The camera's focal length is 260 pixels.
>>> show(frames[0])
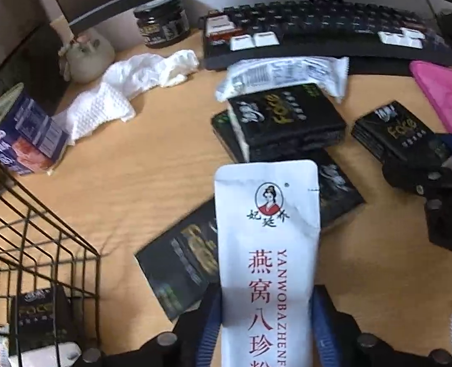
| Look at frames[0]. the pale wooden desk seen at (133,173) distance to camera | 19.8 cm |
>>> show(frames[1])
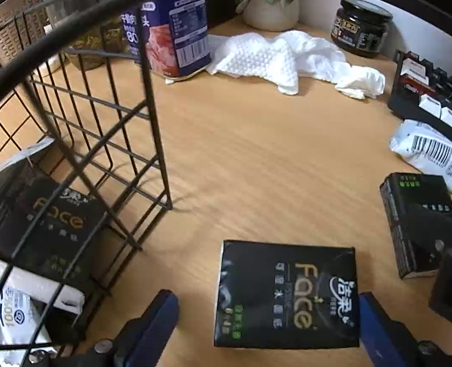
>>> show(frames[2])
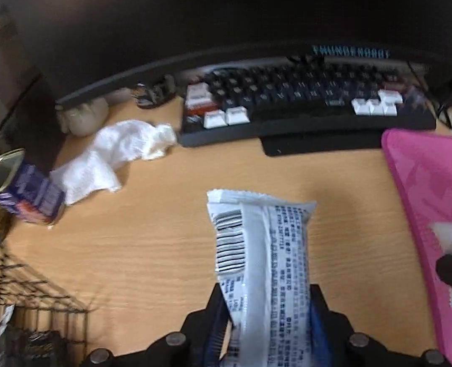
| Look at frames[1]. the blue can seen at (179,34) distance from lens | 18.0 cm |
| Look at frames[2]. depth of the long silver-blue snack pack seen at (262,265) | 9.6 cm |
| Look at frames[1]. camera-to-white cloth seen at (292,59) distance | 19.3 cm |
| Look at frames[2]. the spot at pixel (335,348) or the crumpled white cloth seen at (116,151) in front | the spot at pixel (335,348) |
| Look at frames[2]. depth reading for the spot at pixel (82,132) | 34.1 cm |
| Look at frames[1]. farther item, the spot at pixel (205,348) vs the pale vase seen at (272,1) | the pale vase seen at (272,1) |
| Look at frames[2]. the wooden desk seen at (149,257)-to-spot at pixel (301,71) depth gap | 7.7 cm |
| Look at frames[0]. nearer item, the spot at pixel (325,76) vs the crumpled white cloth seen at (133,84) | the spot at pixel (325,76) |
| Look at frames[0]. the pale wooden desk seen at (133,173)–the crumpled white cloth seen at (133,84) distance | 11.6 cm |
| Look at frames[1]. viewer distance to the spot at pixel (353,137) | 17.2 cm |
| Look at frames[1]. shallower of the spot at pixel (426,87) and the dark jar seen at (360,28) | the spot at pixel (426,87) |
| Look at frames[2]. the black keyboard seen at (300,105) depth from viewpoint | 26.1 cm |
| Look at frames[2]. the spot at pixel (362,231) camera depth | 19.2 cm |
